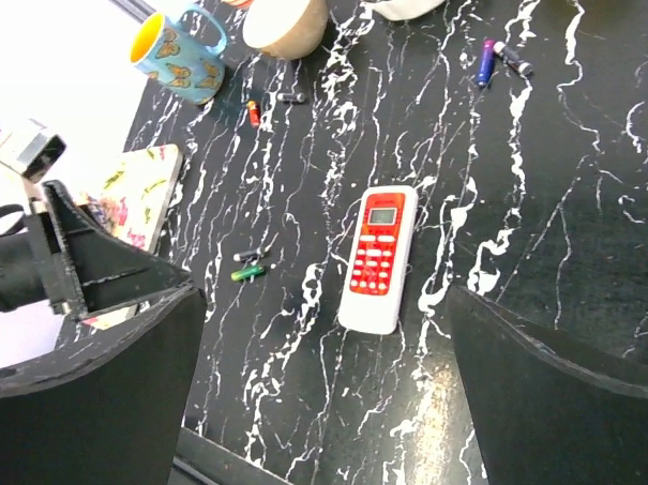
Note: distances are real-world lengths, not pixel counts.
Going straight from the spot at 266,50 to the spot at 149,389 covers 50 cm.
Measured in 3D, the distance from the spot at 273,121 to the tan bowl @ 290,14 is 13 cm.
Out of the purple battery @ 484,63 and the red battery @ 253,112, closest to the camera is the purple battery.
